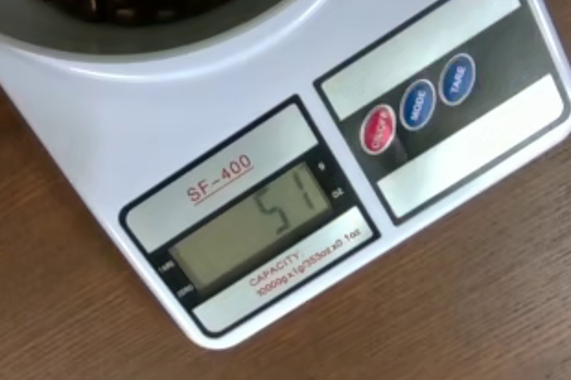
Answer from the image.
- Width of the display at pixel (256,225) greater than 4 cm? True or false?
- false
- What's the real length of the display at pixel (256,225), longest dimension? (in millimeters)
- ~52 mm
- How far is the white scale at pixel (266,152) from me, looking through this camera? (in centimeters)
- ~19 cm
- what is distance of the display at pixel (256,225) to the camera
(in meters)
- ~0.20 m
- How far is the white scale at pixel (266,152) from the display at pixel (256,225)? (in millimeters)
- ~24 mm
